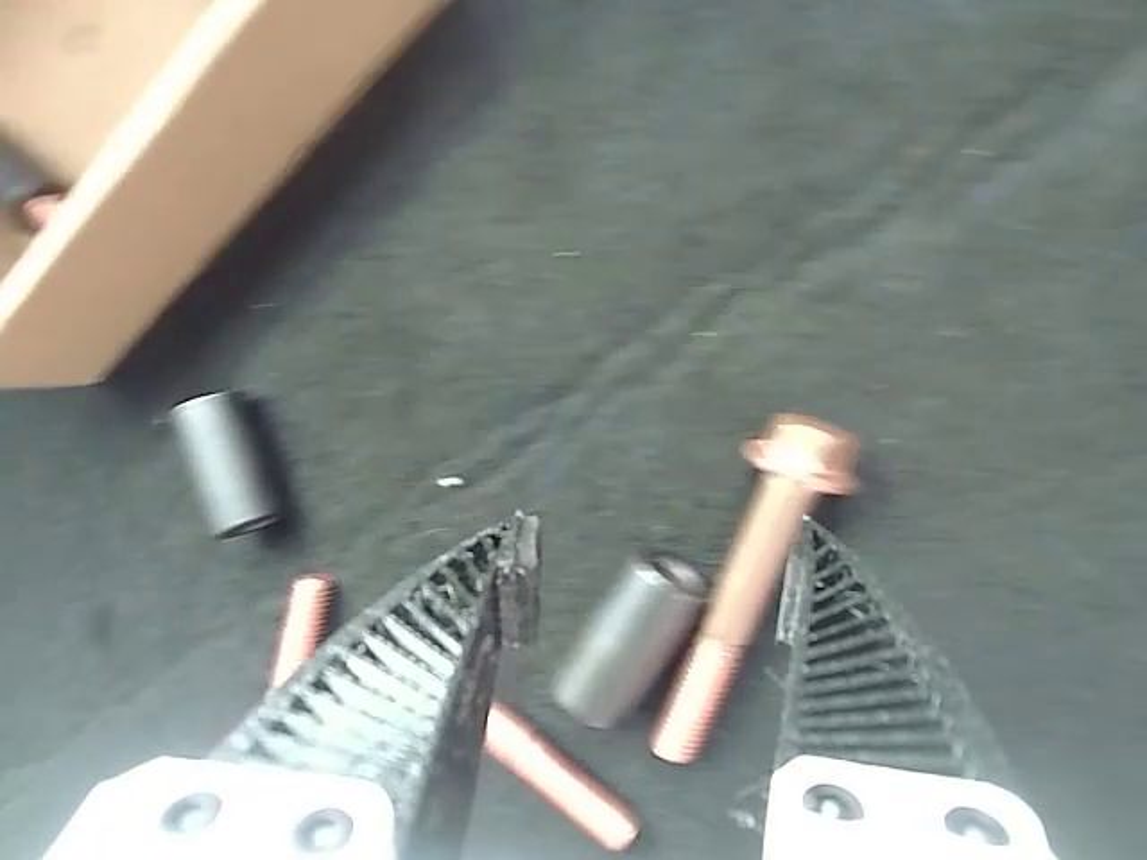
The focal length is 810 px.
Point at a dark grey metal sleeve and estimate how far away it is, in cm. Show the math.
Pixel: (626, 640)
Endpoints: (576, 720), (683, 562)
Span in the image = sqrt((683 - 576)^2 + (720 - 562)^2) = 191 px
Actual span: about 4.4 cm
Depth = focal length * actual span / span in the image = 810 * 4.4 / 191 = 18.7 cm
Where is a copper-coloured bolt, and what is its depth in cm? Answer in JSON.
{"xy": [753, 583], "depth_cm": 16.4}
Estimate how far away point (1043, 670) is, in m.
0.15
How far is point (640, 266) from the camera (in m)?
0.18
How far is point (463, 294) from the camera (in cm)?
20.2
